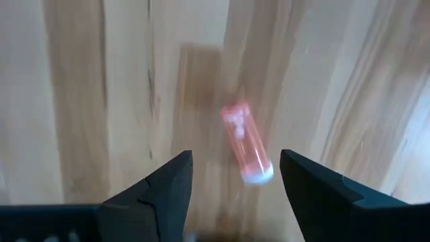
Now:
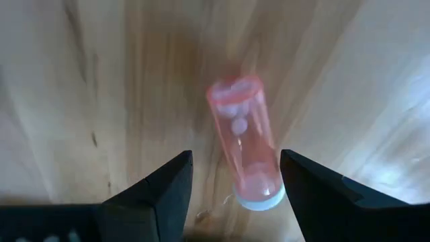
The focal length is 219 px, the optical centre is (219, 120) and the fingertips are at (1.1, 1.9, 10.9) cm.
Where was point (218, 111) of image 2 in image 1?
[226, 122]
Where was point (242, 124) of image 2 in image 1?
[241, 131]
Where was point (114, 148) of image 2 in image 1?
[162, 159]
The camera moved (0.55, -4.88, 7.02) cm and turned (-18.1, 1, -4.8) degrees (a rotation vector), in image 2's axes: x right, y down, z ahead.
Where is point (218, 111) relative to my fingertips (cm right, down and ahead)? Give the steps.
Same point in image 1: (226, 122)
Lens distortion: small
Without the rotation = (226, 122) rotated by (18.1, -1, 4.8) degrees = (225, 51)
Disparity in y = 51 - 111 = -60 px
Pixels from centre = 51 - 120 = -69 px
Depth = (focal length × move down - pixels from centre × move ahead) / disparity = (219 × (-4.88) - (-69) × 7.02) / (-60) = (-1068.72 - (-484.38)) / (-60) = -584.34 / (-60) = 9.7 cm
Right of the camera = (x - centre x) × depth / focal length = (218 - 219) × 9.7 / 219 = 0.0 cm
Down from the camera = (y - centre y) × depth / focal length = (111 - 120) × 9.7 / 219 = -0.4 cm
Offset = (right, down, depth) - fingertips = (0.0, -0.4, 9.7) - (1.1, 1.9, 10.9) = (-1.1, -2.3, -1.2) cm
If I closed now, would that point be between the fingertips? no
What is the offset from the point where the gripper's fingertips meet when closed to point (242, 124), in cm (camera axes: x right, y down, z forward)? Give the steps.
Same point in image 1: (241, 131)
Lens distortion: small
Without the rotation = (241, 131) rotated by (18.1, -1, 4.8) degrees = (240, 62)
Disparity in y = 62 - 124 = -62 px
Pixels from centre = 62 - 120 = -58 px
Depth = (focal length × move down - pixels from centre × move ahead) / disparity = (219 × (-4.88) - (-58) × 7.02) / (-62) = (-1068.72 - (-407.16)) / (-62) = -661.56 / (-62) = 10.7 cm
Right of the camera = (x - centre x) × depth / focal length = (242 - 219) × 10.7 / 219 = 1.1 cm
Down from the camera = (y - centre y) × depth / focal length = (124 - 120) × 10.7 / 219 = 0.2 cm
Offset = (right, down, depth) - fingertips = (1.1, 0.2, 10.7) - (1.1, 1.9, 10.9) = (0.0, -1.7, -0.2) cm
If I closed now, would that point be between the fingertips? maybe
